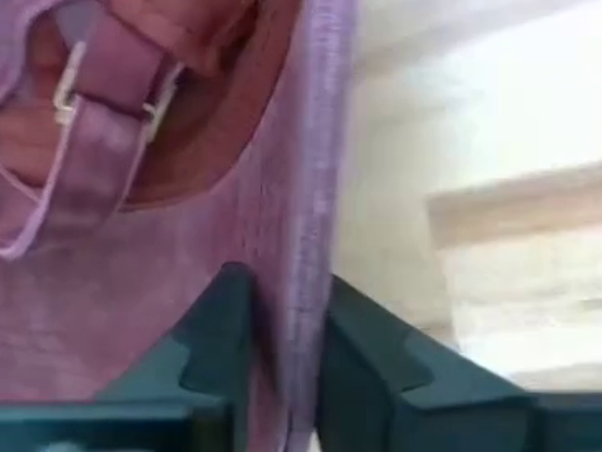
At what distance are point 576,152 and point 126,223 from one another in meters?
0.105

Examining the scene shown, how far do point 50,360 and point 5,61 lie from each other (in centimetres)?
8.4

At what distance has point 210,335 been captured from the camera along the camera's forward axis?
2.85 inches

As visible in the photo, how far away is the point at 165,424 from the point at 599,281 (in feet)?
0.362

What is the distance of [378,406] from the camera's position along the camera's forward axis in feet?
0.222

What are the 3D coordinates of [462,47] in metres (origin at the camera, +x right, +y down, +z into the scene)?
(0.033, -0.037, 0.113)

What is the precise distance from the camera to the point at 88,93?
120mm

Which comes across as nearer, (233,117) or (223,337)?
(223,337)

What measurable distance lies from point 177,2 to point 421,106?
0.058 meters

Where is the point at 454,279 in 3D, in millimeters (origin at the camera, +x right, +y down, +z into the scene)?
(33, 11, 123)

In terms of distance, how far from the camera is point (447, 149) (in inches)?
4.61

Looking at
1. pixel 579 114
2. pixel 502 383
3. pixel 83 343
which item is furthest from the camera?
pixel 83 343

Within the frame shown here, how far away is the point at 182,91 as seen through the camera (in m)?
0.128

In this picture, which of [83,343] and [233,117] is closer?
[233,117]

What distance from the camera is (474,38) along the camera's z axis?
113mm

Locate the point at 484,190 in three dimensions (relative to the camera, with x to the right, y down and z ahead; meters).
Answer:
(0.038, -0.008, 0.118)

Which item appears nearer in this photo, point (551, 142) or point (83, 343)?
point (551, 142)

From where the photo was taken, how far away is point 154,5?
116 millimetres

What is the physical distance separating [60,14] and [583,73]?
120 millimetres

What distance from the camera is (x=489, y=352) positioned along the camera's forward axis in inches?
4.91

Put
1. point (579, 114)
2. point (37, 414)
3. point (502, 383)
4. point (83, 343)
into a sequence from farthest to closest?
1. point (83, 343)
2. point (579, 114)
3. point (502, 383)
4. point (37, 414)

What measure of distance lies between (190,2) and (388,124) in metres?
0.052

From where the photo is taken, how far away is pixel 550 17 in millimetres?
110
